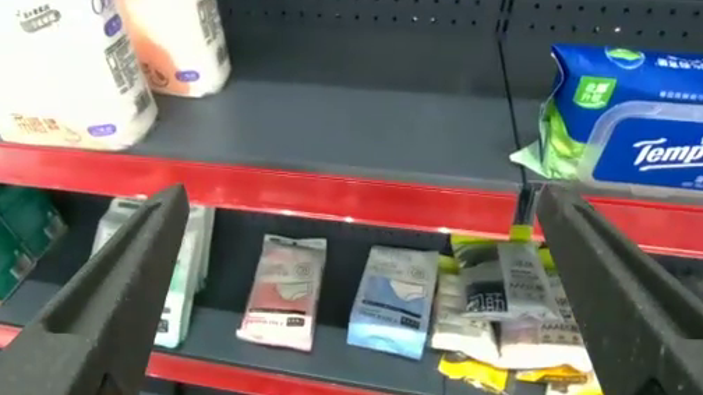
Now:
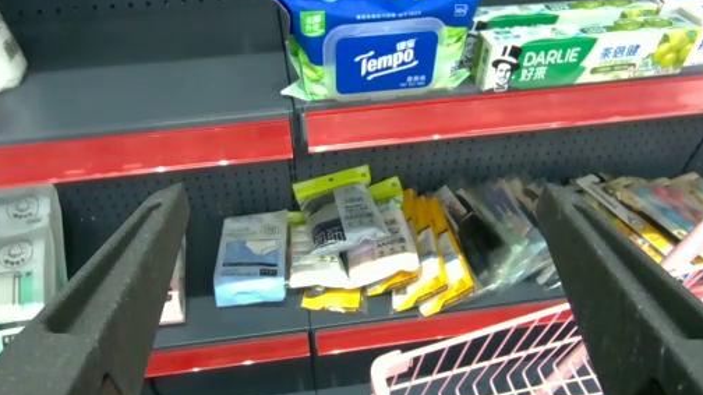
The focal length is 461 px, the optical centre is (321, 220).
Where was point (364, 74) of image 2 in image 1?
[639, 163]
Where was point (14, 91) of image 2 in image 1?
[213, 97]
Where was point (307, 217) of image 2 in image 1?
[462, 267]
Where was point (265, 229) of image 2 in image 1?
[413, 271]
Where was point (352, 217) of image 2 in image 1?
[518, 285]
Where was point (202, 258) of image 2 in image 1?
[341, 287]
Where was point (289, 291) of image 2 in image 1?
[427, 348]
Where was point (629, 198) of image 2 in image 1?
out of view
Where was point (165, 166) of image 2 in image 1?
[357, 218]
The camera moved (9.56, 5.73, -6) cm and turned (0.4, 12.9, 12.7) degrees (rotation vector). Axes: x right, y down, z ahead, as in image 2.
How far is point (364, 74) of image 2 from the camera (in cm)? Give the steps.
Match in image 1: (639, 163)
Lens distortion: small
With the camera's turn undone = (639, 163) rotated by (-0.4, -12.9, -12.7) degrees = (488, 122)
Shift in x = 488 - 364 = 124 px
Pixels from centre = 488 - 321 = 167 px
Depth = (focal length × move right - pixels from centre × move ahead) / shift = (461 × 9.56 - 167 × (-6)) / 124 = (4407.16 - (-1002)) / 124 = 5409.16 / 124 = 43.6 cm
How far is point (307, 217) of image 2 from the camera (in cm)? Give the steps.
Match in image 1: (462, 267)
Lens distortion: small
With the camera's turn undone = (462, 267) rotated by (-0.4, -12.9, -12.7) degrees = (362, 249)
Shift in x = 362 - 307 = 55 px
Pixels from centre = 362 - 321 = 41 px
Depth = (focal length × move right - pixels from centre × move ahead) / shift = (461 × 9.56 - 41 × (-6)) / 55 = (4407.16 - (-246)) / 55 = 4653.16 / 55 = 84.6 cm
